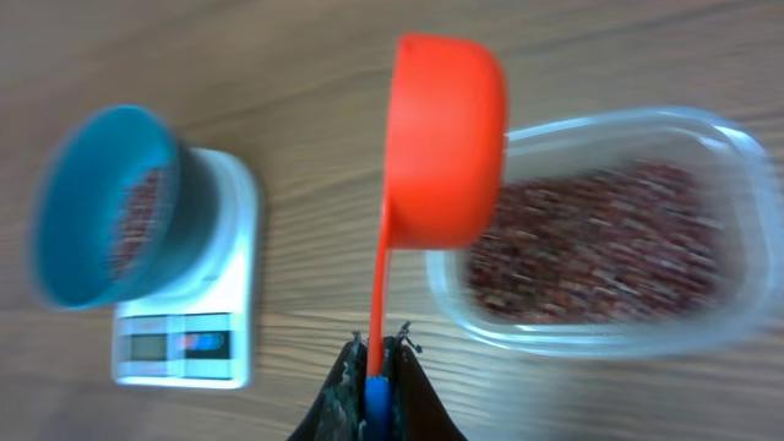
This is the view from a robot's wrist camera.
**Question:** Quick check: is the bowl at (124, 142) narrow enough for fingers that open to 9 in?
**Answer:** Yes

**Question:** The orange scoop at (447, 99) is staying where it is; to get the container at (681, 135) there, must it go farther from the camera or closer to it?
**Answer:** closer

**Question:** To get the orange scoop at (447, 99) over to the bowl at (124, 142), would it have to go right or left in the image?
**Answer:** left

